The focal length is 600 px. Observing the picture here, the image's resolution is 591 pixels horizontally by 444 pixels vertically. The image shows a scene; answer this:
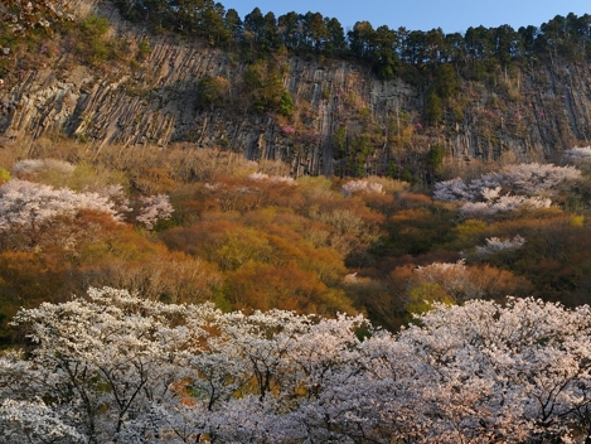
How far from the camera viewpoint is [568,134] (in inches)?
2282

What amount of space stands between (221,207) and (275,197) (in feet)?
13.3

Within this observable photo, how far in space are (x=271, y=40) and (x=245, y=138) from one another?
648 inches

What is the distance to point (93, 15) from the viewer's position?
63.1m

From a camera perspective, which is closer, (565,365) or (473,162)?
(565,365)

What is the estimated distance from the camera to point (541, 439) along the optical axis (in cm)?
958

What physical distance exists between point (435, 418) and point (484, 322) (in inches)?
124

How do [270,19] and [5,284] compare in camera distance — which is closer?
[5,284]

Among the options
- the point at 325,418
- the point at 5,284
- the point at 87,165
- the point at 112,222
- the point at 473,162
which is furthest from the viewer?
the point at 473,162

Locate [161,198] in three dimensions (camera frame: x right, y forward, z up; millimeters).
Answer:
(-7954, 38423, 1497)

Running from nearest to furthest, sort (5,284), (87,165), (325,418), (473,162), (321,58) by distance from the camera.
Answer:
1. (325,418)
2. (5,284)
3. (87,165)
4. (473,162)
5. (321,58)

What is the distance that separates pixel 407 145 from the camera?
58315 millimetres

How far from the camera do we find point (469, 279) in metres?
25.2

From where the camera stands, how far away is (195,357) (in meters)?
13.3

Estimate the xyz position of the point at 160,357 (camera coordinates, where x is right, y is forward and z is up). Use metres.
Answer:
(-2.73, 13.26, -2.79)

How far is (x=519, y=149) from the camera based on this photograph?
189 ft

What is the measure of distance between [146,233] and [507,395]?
25.7m

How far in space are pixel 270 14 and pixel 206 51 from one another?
32.5 ft

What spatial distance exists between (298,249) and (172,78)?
3786 cm

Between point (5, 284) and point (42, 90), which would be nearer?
point (5, 284)

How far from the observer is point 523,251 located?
2928cm

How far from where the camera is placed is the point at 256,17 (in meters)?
70.0

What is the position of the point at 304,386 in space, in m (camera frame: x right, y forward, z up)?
(0.25, 13.23, -3.50)
